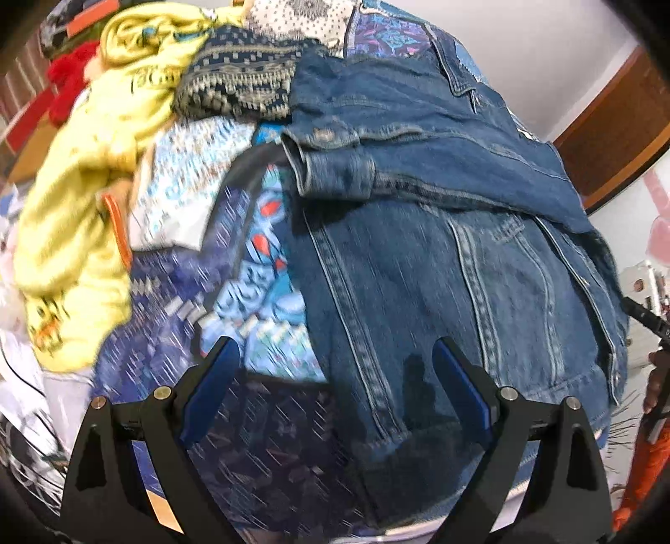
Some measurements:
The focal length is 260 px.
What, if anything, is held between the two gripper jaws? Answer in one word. Nothing
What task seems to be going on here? The gripper appears to be folding or handling clothing.
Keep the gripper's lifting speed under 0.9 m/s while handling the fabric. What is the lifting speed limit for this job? Under 0.9 m/s
Determine whether pixel (317,345) is positioned farther from the camera than pixel (145,101). Reply YES or NO. NO
Compute the depth of the spot near (233,300) in camera coordinates. 0.168 meters
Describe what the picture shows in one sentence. A two-jawed black gripper is open over a blue denim garment lying on patterned fabrics, with a yellow cloth to the left and other clutter around.
Check: the spot near (335,166) nearer than 0.1 meters to camera? Reply YES or NO. NO
